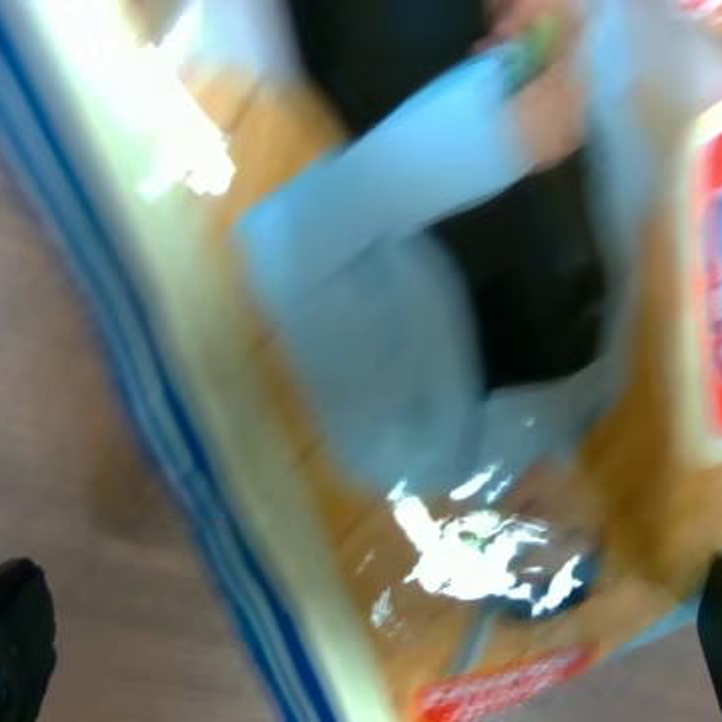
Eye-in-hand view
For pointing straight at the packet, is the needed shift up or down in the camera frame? Up
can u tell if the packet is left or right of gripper Right
